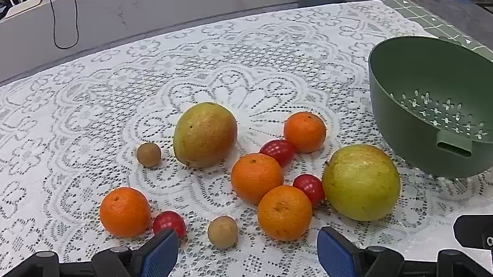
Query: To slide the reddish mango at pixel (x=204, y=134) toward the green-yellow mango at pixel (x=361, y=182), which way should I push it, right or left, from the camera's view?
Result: Right
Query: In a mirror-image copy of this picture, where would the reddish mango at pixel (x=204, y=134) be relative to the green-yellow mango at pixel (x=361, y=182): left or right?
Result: Right
